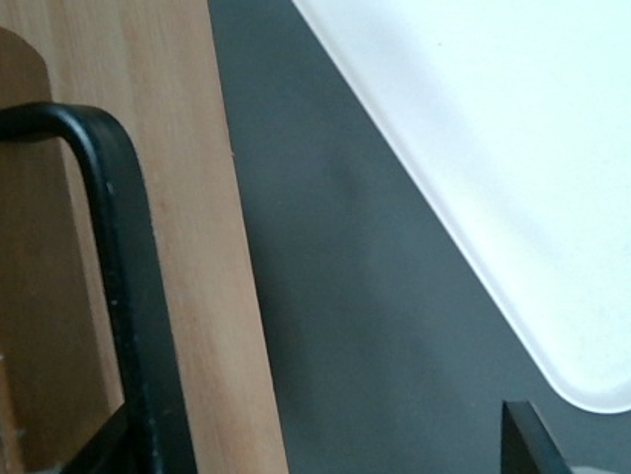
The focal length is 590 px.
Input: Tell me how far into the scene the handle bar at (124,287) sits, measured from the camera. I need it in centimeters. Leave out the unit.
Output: 12.7
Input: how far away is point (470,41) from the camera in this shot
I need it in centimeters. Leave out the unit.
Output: 35.3
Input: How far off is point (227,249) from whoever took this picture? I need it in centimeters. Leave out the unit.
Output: 25.0
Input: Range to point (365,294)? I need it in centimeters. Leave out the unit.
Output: 41.2
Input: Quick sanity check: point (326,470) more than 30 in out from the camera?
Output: No
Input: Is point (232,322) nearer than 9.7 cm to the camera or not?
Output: No
